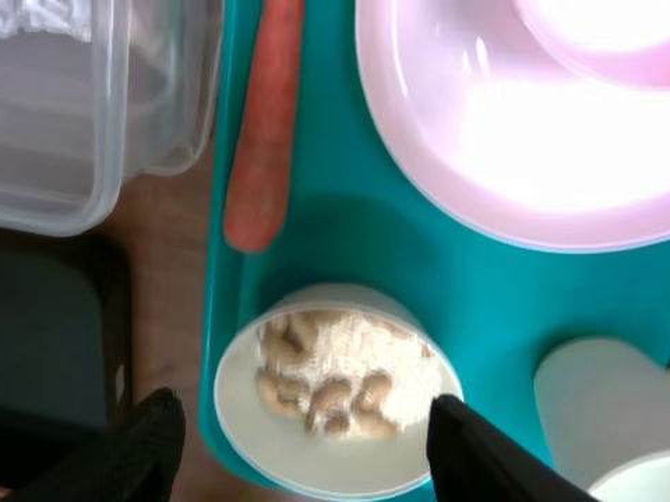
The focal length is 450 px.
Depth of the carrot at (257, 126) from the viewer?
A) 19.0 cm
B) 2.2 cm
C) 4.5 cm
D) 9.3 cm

A

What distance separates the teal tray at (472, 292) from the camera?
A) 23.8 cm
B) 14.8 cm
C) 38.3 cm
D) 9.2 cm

A

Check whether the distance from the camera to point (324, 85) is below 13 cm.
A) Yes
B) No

B

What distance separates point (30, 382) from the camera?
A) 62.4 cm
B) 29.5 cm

B

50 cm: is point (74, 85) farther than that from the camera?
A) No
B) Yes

A

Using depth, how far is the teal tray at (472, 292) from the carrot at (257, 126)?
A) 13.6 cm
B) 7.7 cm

A

